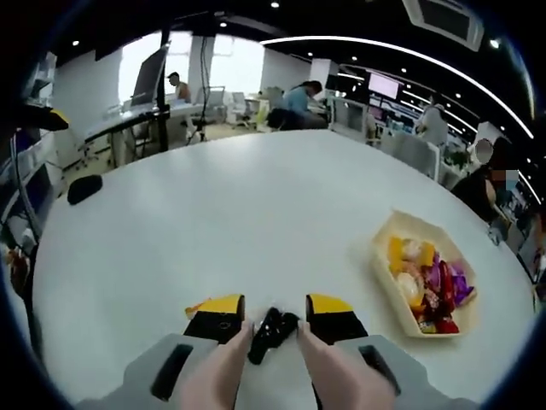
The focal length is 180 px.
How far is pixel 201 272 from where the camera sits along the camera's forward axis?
0.507 feet

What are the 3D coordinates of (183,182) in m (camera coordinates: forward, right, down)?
(0.280, -0.159, -0.050)

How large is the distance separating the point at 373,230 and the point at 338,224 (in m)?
0.059

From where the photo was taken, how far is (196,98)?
2148mm

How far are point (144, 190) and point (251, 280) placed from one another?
23.9cm

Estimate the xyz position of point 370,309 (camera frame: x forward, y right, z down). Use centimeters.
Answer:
(14.0, 9.2, 9.6)

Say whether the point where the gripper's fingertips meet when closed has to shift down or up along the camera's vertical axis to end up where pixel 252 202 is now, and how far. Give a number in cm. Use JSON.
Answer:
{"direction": "up", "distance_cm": 6.8}

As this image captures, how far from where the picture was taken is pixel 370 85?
5.971ft

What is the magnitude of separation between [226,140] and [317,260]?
1.477 feet

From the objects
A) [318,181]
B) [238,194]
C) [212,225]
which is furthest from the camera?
[318,181]

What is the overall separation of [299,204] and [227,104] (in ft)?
15.052

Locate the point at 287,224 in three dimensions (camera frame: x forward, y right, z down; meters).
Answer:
(0.229, 0.014, 0.016)

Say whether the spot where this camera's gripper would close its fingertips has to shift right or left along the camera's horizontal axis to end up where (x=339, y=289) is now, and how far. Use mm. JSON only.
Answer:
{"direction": "right", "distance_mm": 52}

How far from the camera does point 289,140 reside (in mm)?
570

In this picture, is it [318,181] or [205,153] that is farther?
[205,153]

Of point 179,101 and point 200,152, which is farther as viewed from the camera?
point 179,101

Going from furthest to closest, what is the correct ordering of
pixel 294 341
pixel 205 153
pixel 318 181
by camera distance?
pixel 205 153 > pixel 318 181 > pixel 294 341

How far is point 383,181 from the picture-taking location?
412 millimetres

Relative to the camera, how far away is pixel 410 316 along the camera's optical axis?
0.104 meters

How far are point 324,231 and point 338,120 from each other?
1.870 meters

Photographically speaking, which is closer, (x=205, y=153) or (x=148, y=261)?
(x=148, y=261)

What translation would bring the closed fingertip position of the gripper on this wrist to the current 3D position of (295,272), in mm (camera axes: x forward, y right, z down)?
(44, 8, 5)

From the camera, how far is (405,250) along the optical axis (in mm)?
186

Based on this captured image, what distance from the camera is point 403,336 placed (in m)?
0.112

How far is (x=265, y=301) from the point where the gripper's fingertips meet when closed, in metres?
0.034

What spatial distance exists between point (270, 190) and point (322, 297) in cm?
21.6

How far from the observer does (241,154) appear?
411 millimetres
